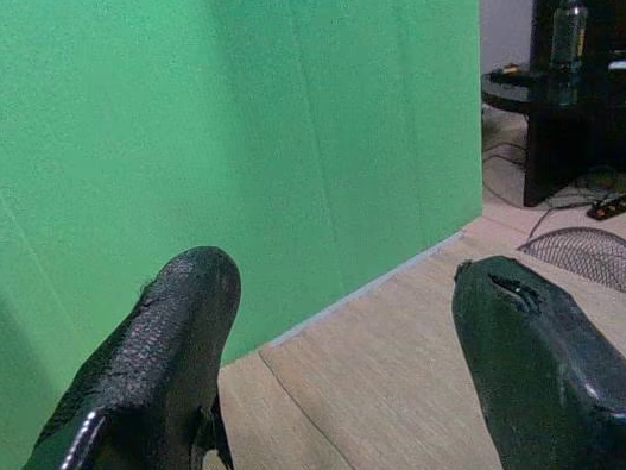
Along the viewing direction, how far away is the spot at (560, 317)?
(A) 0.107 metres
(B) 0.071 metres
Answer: (B)
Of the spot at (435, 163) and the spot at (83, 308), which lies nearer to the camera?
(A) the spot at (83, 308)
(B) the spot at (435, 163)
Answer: (A)
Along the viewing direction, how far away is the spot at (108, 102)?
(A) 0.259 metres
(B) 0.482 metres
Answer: (A)
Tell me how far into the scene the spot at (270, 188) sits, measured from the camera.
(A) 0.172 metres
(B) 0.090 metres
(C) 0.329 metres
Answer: (C)
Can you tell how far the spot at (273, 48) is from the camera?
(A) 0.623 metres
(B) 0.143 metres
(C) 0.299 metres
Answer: (C)
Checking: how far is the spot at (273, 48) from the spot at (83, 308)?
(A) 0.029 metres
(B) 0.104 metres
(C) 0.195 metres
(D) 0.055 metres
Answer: (C)
